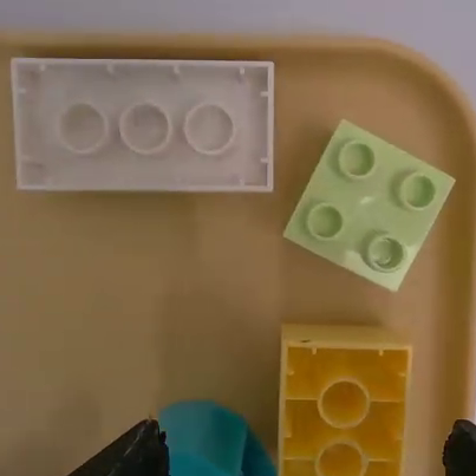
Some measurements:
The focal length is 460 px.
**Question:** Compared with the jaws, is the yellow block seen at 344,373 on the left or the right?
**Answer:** right

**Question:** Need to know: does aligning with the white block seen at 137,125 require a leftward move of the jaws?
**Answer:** yep

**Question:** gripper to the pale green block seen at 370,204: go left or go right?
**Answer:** right

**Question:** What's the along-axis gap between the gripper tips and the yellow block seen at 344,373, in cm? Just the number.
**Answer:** 2.3

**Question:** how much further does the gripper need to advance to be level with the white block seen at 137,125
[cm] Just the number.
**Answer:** 5.2

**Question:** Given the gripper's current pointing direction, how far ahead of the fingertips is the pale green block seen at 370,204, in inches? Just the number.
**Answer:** 1.6

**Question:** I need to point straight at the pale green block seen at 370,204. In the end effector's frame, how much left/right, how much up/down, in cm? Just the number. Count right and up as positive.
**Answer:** (1.7, 3.9)

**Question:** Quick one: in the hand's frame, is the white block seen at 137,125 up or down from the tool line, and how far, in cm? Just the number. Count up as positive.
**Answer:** 5.7

